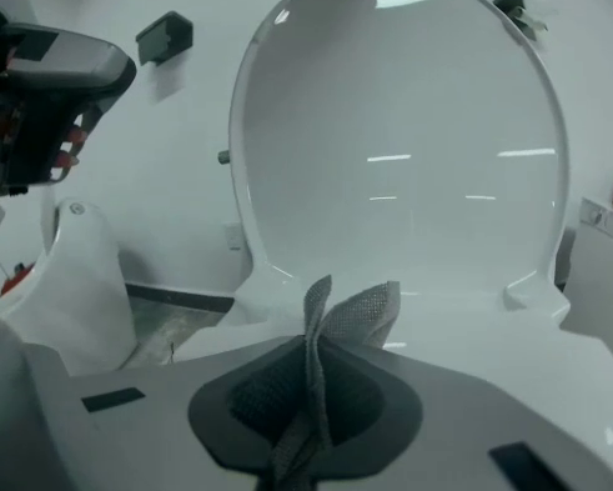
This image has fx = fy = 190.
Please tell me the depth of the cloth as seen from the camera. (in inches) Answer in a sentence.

The depth is 4.4 inches.

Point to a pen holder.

I can't see the pen holder here.

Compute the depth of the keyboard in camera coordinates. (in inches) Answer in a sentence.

I don't see any keyboard in this image.

